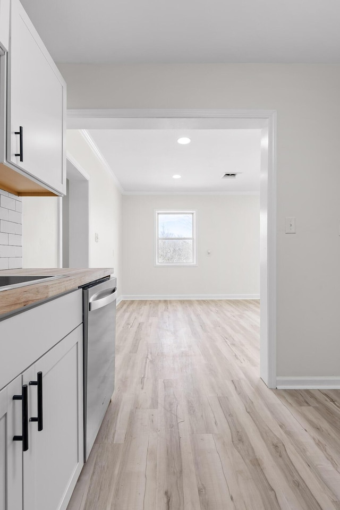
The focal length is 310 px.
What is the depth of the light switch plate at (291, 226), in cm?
236.3
